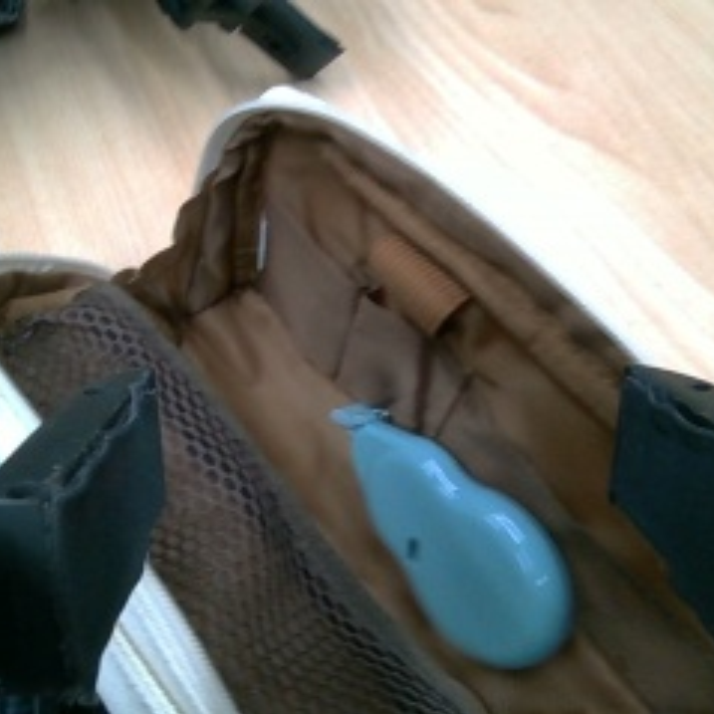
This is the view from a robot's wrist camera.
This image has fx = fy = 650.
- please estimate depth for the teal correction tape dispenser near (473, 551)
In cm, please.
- ~17.6 centimetres.
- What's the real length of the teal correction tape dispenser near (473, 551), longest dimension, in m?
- ~0.072 metres.
